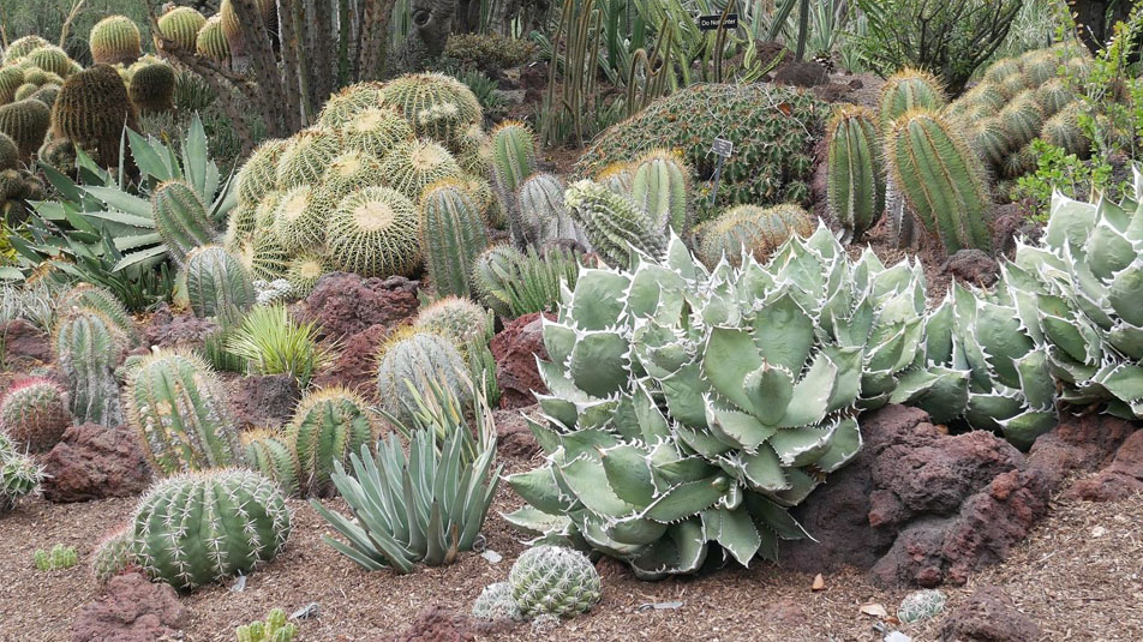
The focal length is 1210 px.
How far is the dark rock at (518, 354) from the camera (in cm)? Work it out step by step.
Edge pixels: (515, 319), (525, 406)
Actual span ≈ 32.4 cm
Span in the image = sqrt((525 - 515)^2 + (406 - 319)^2) = 88 px
Depth = focal length * actual span / span in the image = 1210 * 32.4 / 88 = 445.5 cm
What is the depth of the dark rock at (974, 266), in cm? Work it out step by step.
Edge pixels: (946, 258), (999, 274)
Actual span ≈ 20.7 cm
Span in the image = sqrt((999 - 946)^2 + (274 - 258)^2) = 55 px
Depth = focal length * actual span / span in the image = 1210 * 20.7 / 55 = 455.4 cm
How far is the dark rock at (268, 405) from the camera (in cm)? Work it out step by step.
Edge pixels: (228, 394), (301, 394)
Actual span ≈ 30.0 cm
Span in the image = 301 - 228 = 73 px
Depth = focal length * actual span / span in the image = 1210 * 30.0 / 73 = 497.3 cm
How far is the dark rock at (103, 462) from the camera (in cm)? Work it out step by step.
Edge pixels: (43, 470), (151, 470)
Actual span ≈ 39.2 cm
Span in the image = 151 - 43 = 108 px
Depth = focal length * actual span / span in the image = 1210 * 39.2 / 108 = 439.2 cm
